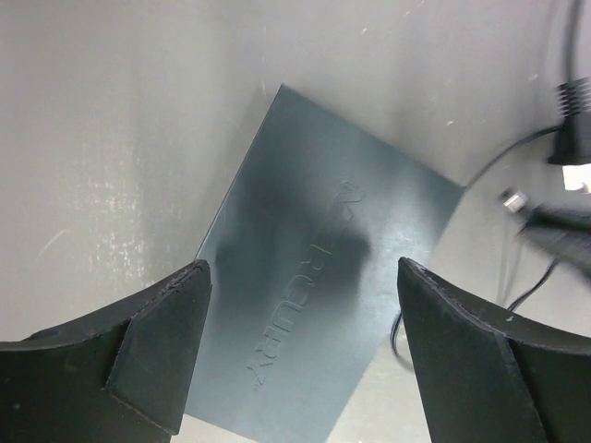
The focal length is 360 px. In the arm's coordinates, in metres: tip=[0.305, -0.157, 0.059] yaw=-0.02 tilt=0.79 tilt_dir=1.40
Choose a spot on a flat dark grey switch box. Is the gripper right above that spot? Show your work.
Flat dark grey switch box: pixel (322, 268)
Spot straight below the gripper: (297, 260)
Offset right in the picture ≈ 0.011 m
Offset up in the picture ≈ -0.004 m
Picture right, in the arm's axes = (cos(yaw), sin(yaw)) = (cos(-0.02), sin(-0.02)) = (1.000, -0.020)
Picture up, in the arm's axes = (-sin(yaw), cos(yaw)) = (0.020, 1.000)
Move = offset right × picture right + offset up × picture up = 0.011 × (1.000, -0.020) + (-0.004) × (0.020, 1.000) = (0.011, -0.004) m
New position = tip + move = (0.305, -0.157) + (0.011, -0.004) = (0.316, -0.161) m
Distance to move = √(0.011² + (-0.004)²) = 0.012 m
Lined up (within 0.02 m)? 0.012 < 0.02, so yes
